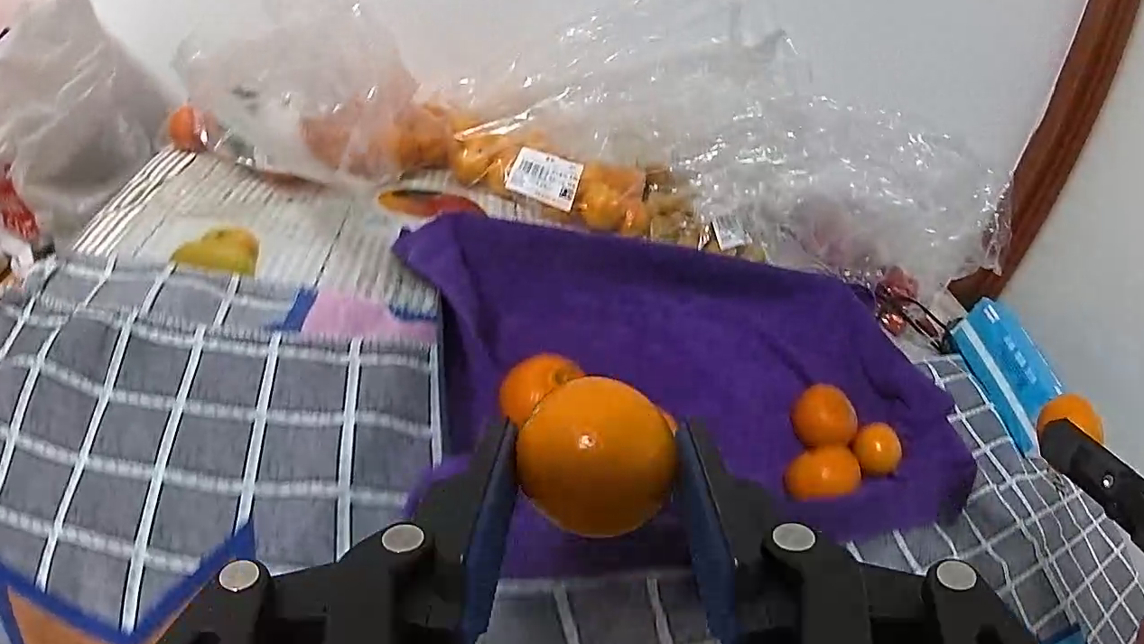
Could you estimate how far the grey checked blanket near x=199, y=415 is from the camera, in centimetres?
19.8 cm
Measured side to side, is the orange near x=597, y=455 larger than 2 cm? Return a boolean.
true
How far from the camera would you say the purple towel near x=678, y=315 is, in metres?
0.378 m
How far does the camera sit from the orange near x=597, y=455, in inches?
4.1 in
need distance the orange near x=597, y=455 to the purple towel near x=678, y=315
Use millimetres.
281 mm
